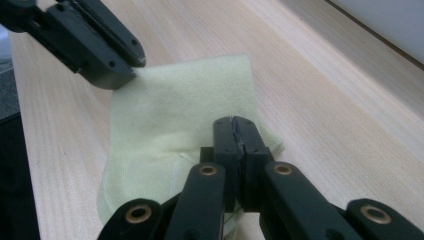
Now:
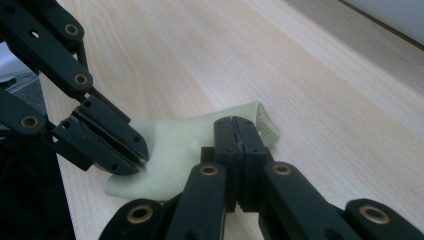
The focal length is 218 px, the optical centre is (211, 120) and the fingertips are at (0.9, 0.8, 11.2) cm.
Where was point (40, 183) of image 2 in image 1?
[10, 196]
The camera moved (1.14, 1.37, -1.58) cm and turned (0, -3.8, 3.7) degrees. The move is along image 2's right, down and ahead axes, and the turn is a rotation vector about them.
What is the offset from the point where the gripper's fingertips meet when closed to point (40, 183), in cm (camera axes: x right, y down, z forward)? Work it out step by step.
In image 1: (10, 196)
Lens distortion: small
Corrected for the turn = (10, 196) rotated by (0, 3.8, -3.7) degrees = (40, 203)
Shift in y = 203 − 183 = 20 px
Pixels from centre = 203 − 120 = 83 px
Depth = (focal length × move down − pixels from centre × move ahead) / shift = (218 × 1.37 − 83 × (-1.58)) / 20 = (298.66 − (-131.14)) / 20 = 429.8 / 20 = 21.5 cm
Right of the camera ≈ -17.0 cm
Down from the camera ≈ 6.3 cm
From the fingertips = (right, down, depth) − fingertips = (-17.0, 6.3, 21.5) − (0.9, 0.8, 11.2) = (-17.9, 5.5, 10.3) cm
Between the fingers? no
